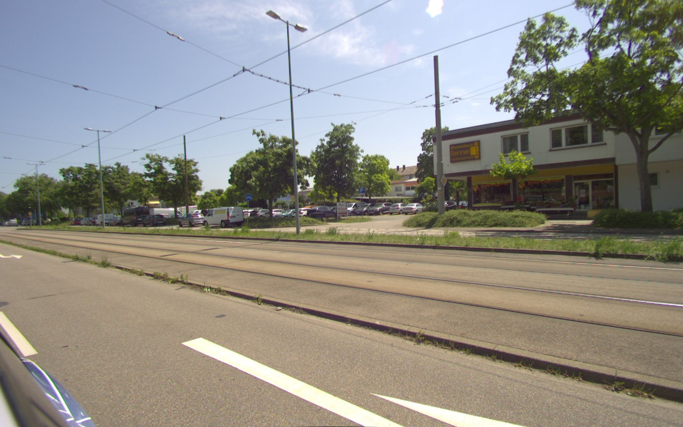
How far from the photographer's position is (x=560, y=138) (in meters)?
24.2

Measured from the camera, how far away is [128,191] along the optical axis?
51.4 m

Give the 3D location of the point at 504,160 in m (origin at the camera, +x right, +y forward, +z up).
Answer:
(10.85, 22.93, 3.25)

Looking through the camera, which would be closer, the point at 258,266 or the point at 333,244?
the point at 258,266

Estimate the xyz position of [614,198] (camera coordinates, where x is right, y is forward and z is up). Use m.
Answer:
(18.71, 23.84, 0.92)

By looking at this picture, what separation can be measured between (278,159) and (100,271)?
72.6ft

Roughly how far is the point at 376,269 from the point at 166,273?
5.41 metres

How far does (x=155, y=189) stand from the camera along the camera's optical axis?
45.5m

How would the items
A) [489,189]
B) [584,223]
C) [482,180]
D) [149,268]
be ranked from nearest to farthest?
[149,268] → [584,223] → [482,180] → [489,189]

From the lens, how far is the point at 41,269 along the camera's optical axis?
1109cm

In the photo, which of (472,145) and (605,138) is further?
(472,145)

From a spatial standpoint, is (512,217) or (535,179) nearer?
(512,217)

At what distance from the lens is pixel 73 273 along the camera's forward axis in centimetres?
1017

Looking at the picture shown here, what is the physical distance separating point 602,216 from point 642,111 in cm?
464

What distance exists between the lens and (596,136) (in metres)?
22.8

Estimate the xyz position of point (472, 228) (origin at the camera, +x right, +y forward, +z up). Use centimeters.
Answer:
(746, 1943, -89)

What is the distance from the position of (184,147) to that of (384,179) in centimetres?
2860

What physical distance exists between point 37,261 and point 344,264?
40.9 feet

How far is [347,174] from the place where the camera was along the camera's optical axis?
38239 millimetres

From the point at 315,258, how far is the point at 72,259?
1000 centimetres

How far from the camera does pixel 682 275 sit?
20.9 ft

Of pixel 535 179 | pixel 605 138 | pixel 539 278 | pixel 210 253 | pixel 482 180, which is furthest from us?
pixel 482 180

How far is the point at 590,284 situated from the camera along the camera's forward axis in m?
5.94
